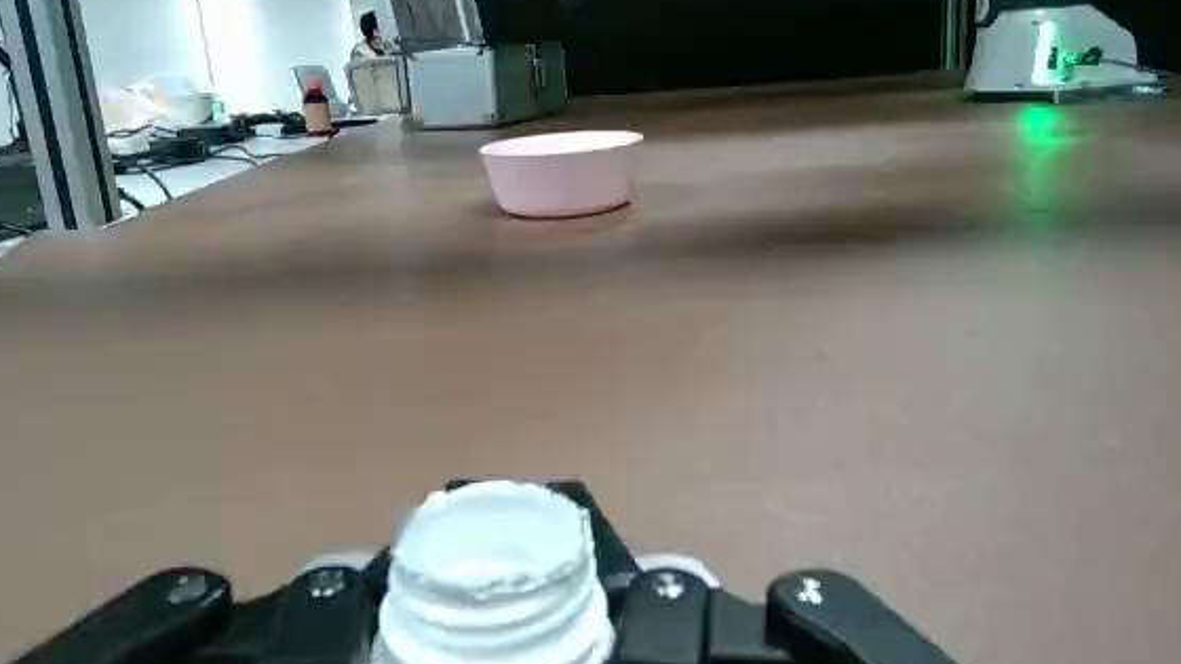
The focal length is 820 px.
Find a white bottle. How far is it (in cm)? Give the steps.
Position in the image: (492, 618)
Edge pixels: (378, 612), (606, 612)
Span in pixels = 606 - 378 = 228 px
True span ~ 2.9 cm
Depth = focal length * true span / span in pixels = 820 * 2.9 / 228 = 10.4 cm
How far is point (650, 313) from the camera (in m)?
0.360
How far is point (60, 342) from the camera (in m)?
0.387
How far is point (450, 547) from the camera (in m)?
0.105
